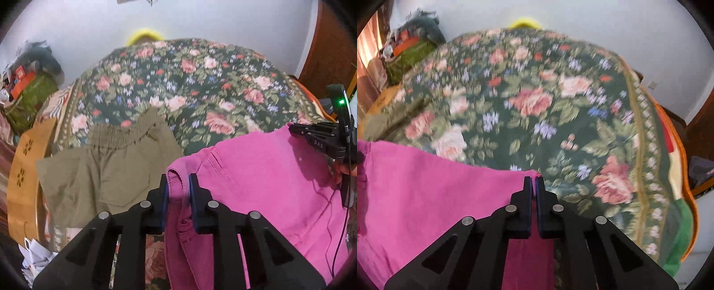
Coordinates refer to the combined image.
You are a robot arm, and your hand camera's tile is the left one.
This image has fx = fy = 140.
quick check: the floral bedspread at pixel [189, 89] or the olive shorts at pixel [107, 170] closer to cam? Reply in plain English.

The olive shorts is nearer.

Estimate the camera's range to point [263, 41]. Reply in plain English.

Roughly 38.3 inches.

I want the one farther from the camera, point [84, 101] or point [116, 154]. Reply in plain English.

It would be point [84, 101].

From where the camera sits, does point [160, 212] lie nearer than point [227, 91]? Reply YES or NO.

YES

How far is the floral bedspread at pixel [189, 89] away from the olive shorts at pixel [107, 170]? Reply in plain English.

They're about 11.0 inches apart.

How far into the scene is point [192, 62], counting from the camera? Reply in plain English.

It's about 14.7 inches away.

